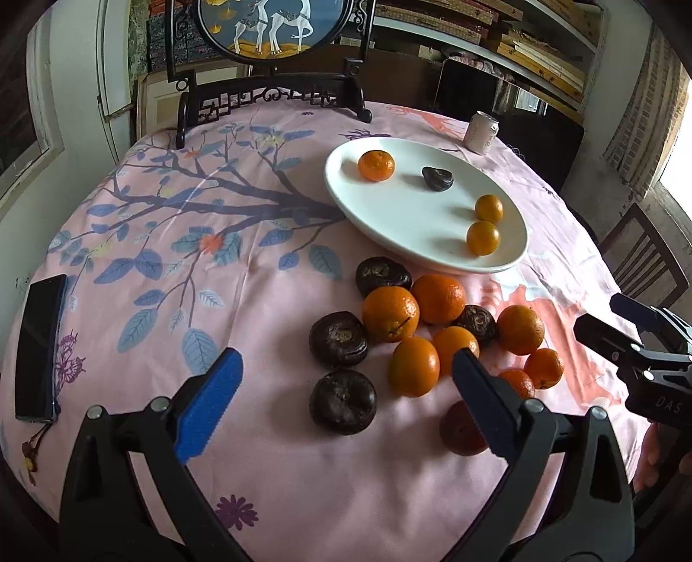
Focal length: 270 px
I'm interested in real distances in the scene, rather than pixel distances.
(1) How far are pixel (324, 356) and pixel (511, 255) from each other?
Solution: About 0.217 meters
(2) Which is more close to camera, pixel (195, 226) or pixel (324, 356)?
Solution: Pixel (324, 356)
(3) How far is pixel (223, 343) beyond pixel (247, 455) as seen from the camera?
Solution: About 0.045 meters
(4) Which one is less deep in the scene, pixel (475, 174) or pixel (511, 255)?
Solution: Pixel (511, 255)
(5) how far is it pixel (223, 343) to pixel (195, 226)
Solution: About 0.138 meters
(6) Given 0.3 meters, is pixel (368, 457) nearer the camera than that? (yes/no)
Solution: Yes
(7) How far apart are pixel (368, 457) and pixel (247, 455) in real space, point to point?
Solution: About 0.075 meters
